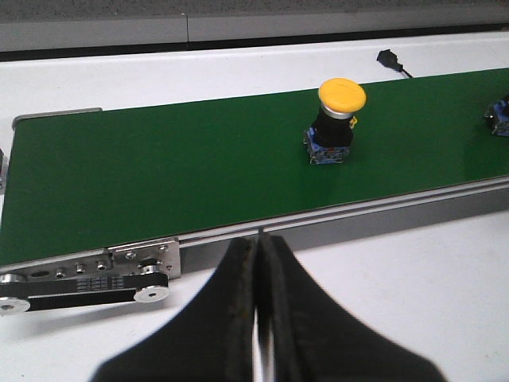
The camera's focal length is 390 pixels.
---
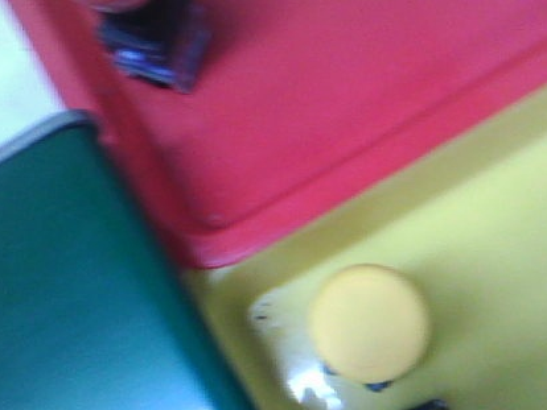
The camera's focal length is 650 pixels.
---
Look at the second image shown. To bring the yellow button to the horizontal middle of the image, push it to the left.
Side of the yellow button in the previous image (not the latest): right.
